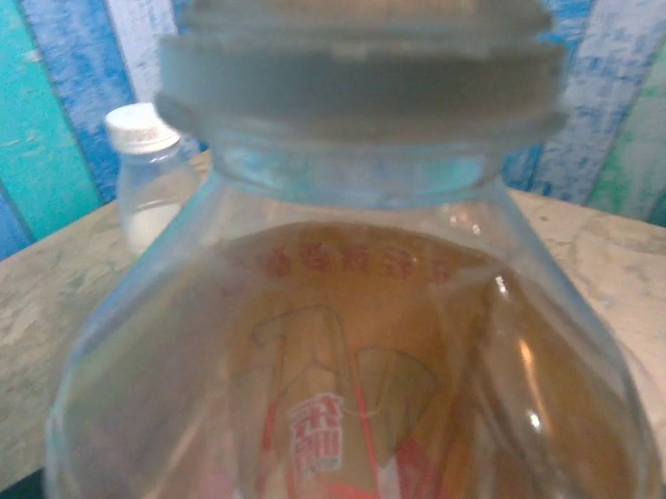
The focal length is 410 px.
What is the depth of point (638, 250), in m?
0.473
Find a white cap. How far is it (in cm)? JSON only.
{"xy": [135, 127], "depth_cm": 23.2}
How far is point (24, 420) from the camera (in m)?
0.300
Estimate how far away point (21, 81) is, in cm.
42.2
